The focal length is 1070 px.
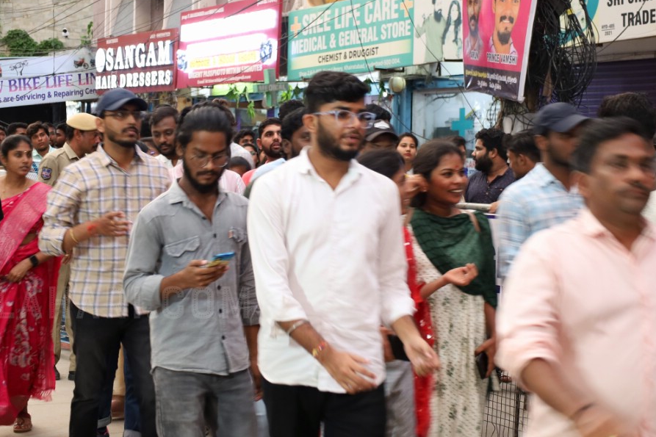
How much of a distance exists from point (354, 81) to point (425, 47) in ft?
32.7

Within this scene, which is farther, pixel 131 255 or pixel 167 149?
pixel 167 149

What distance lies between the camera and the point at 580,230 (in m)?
2.92

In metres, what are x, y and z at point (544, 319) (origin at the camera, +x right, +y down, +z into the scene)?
(0.56, 0.26, 2.80)

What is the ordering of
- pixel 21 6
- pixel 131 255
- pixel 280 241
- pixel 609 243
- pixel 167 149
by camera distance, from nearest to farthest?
pixel 609 243
pixel 280 241
pixel 131 255
pixel 167 149
pixel 21 6

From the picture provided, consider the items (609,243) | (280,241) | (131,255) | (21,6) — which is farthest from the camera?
(21,6)

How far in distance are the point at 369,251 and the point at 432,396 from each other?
1.07 metres

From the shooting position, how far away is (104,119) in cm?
545

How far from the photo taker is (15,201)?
22.5 feet

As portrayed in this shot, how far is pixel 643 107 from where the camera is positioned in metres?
4.92

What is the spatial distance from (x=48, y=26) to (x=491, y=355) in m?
32.2

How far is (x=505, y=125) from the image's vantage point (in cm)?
1028

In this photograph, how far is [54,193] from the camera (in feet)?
17.7

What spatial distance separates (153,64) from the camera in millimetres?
20271

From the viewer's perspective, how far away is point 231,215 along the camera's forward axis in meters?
4.70

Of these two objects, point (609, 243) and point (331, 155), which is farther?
point (331, 155)

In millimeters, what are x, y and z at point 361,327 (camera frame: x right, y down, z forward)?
(121, 390, 3872)

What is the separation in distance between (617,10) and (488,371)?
23.4ft

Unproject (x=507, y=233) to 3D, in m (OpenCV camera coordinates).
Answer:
(0.76, 0.07, 4.57)

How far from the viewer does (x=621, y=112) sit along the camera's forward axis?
4.92 meters

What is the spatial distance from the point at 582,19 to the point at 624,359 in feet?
29.8

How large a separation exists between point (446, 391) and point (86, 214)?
203cm

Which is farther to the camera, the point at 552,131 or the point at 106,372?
the point at 106,372
